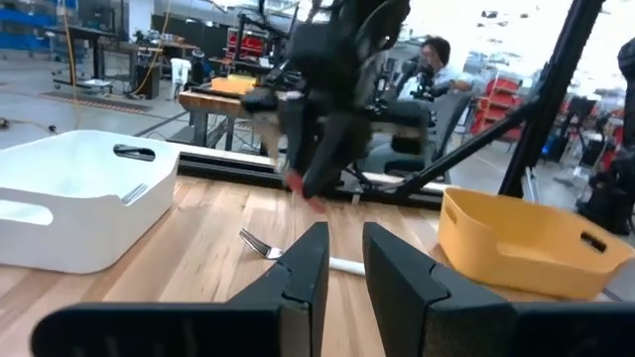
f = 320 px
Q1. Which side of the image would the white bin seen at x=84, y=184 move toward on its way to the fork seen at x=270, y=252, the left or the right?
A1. Right.

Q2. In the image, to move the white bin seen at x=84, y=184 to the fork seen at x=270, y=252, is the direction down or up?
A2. Down.

